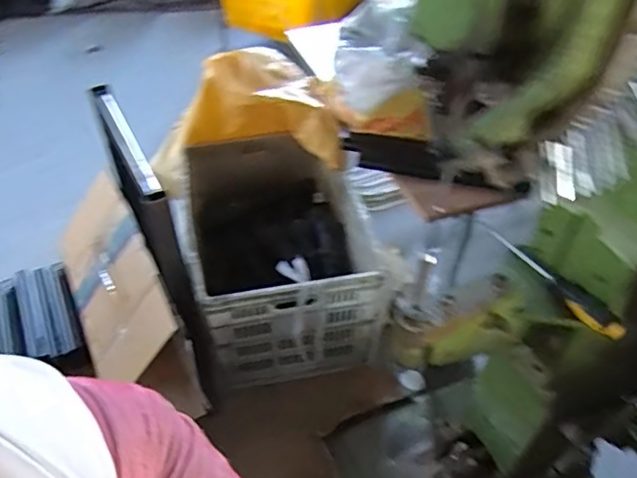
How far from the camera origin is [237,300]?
4.364ft

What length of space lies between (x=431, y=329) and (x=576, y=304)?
214mm

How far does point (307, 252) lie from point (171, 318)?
0.611m

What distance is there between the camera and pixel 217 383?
4.930 feet

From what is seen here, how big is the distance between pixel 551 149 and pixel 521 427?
88.6 cm

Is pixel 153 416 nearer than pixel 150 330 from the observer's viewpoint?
Yes

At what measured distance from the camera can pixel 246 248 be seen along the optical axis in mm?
1708

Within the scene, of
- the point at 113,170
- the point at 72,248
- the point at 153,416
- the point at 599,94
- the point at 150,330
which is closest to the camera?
the point at 153,416

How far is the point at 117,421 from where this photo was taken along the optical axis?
11.54 inches

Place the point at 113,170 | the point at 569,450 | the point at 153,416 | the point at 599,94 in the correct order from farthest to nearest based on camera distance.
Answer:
the point at 113,170, the point at 569,450, the point at 599,94, the point at 153,416

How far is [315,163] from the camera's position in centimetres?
170.2

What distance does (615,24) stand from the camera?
321 millimetres

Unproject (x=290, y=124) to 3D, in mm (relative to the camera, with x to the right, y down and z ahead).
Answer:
(-86, -337, 1631)

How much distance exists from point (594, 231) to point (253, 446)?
111.9 cm

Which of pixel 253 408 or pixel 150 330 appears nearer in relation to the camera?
pixel 150 330

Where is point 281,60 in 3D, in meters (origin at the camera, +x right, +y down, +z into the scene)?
(-0.119, -0.548, 1.707)

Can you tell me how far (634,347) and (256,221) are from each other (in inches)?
43.65

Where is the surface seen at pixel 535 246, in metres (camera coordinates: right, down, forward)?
(0.319, 0.013, 0.841)

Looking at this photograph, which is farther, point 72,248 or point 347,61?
point 72,248

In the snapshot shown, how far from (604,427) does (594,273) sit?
1.119 ft

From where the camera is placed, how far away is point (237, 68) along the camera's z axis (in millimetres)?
1496

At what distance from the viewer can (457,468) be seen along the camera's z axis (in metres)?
1.223

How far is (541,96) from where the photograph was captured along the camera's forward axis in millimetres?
368
